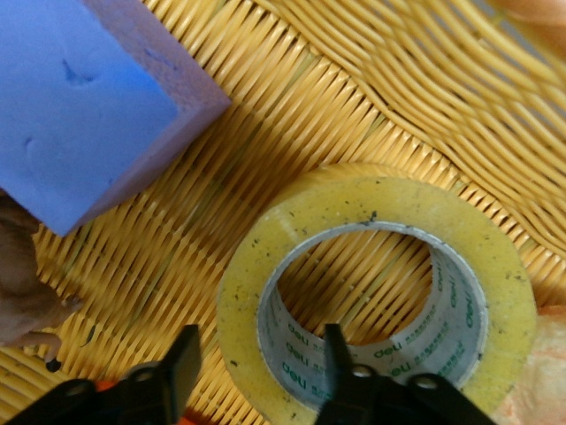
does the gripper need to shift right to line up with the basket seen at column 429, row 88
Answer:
Yep.
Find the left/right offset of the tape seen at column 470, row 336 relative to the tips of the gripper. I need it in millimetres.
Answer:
Right by 79 millimetres.
